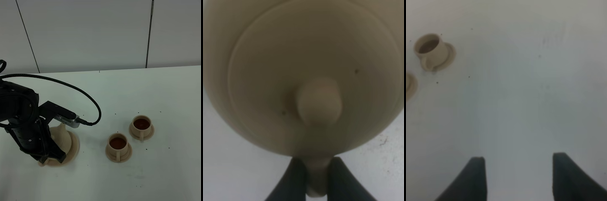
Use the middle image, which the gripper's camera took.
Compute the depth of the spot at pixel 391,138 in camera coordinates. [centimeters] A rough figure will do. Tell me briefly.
The distance between the lens and the spot at pixel 391,138 is 18 centimeters.
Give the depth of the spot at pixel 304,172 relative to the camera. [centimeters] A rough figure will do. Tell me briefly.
In camera coordinates, the spot at pixel 304,172 has a depth of 10 centimeters.
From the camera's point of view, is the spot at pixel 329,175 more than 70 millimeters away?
yes
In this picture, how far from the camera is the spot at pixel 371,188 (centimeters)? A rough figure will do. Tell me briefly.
The camera sees the spot at pixel 371,188 at a depth of 20 centimeters.
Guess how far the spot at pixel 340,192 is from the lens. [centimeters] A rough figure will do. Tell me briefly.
The camera is separated from the spot at pixel 340,192 by 8 centimeters.
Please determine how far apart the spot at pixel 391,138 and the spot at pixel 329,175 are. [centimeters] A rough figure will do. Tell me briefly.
The distance from the spot at pixel 391,138 to the spot at pixel 329,175 is 10 centimeters.
